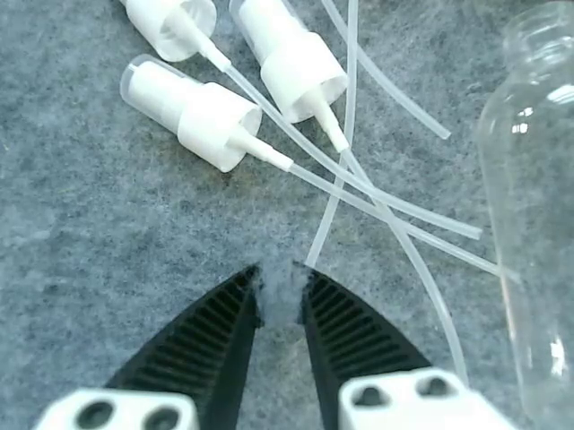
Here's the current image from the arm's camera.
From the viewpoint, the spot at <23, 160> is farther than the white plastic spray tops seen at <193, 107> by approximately 0.9 inches.
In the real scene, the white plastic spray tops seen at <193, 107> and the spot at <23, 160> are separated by 2.7 inches, point to point.
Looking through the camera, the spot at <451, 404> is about 2.8 inches away.
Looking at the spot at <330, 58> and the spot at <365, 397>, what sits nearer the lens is the spot at <365, 397>.
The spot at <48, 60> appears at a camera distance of 5.6 inches.
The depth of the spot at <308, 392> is 5.2 inches.
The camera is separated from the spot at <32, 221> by 5.5 inches.
